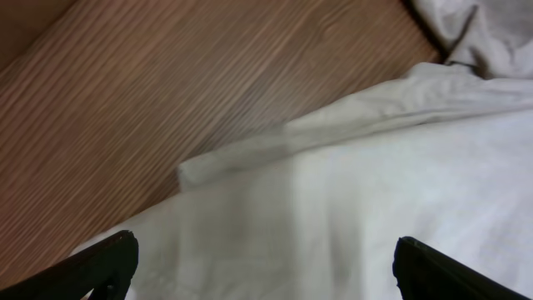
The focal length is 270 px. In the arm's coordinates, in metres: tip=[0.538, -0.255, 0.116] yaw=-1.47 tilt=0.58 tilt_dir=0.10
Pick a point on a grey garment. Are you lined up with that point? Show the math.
Grey garment: at (481, 28)
Where the gripper would land: (266, 213)
Offset right in the picture ≈ 0.182 m
Offset up in the picture ≈ 0.154 m
Picture right, in the arm's axes = (cos(yaw), sin(yaw)) = (cos(-1.47), sin(-1.47)) = (0.101, -0.995)
Picture up, in the arm's axes = (-sin(yaw), cos(yaw)) = (0.995, 0.101)
Move = offset right × picture right + offset up × picture up = 0.182 × (0.101, -0.995) + 0.154 × (0.995, 0.101) = (0.172, -0.166) m
Goal = tip + move = (0.538, -0.255) + (0.172, -0.166) = (0.710, -0.421) m
Distance to move = √(0.172² + (-0.166)²) = 0.239 m
Lined up (within 0.02 m)? 0.239 ≥ 0.02, so no
